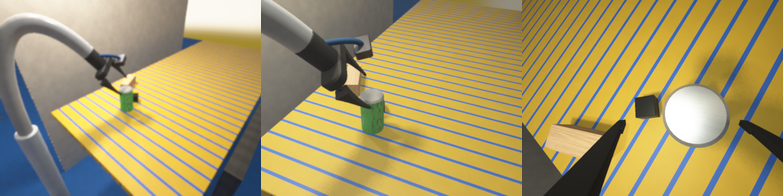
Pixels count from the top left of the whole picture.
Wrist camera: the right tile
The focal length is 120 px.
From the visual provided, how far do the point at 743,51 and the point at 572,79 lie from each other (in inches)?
17.34

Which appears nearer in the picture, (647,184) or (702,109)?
(702,109)

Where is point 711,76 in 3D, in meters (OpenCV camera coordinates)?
(0.123, -0.045, 0.239)

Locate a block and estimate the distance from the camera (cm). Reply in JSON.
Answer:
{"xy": [572, 139], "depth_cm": 23.4}

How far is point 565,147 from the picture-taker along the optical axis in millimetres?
234

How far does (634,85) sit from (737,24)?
0.871 ft

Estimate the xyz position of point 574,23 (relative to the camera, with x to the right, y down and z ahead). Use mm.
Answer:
(-280, -266, 412)

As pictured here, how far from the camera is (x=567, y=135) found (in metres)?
0.239

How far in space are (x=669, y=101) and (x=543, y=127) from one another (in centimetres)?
39.9

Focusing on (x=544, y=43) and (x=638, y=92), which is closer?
(x=638, y=92)

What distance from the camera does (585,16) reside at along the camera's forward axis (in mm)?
403

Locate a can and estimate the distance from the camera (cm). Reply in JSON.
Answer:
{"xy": [696, 115], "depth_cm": 11.5}

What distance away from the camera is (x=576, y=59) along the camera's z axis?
363mm

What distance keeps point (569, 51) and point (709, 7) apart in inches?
16.94

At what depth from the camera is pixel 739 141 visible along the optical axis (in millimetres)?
200

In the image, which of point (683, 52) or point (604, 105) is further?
point (604, 105)

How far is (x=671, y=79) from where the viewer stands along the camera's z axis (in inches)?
10.29

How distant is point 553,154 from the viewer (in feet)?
0.983

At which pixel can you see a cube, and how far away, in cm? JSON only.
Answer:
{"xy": [646, 107], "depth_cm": 21.9}

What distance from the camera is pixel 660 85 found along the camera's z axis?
265 mm
